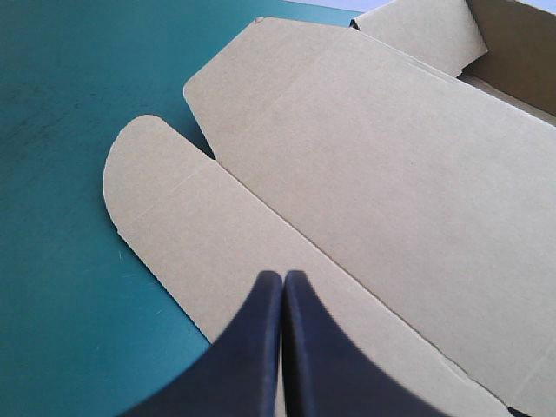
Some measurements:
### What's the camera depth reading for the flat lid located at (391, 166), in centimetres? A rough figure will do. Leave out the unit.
33

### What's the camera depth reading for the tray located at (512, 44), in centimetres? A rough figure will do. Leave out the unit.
49

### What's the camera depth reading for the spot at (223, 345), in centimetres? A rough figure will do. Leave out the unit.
8

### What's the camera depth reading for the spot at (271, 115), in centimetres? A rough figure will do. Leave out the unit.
39

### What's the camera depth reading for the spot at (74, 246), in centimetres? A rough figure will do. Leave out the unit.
34

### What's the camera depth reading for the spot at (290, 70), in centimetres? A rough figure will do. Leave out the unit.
40

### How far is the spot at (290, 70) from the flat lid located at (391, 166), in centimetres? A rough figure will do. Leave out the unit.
14

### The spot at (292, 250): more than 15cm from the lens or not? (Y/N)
Y.

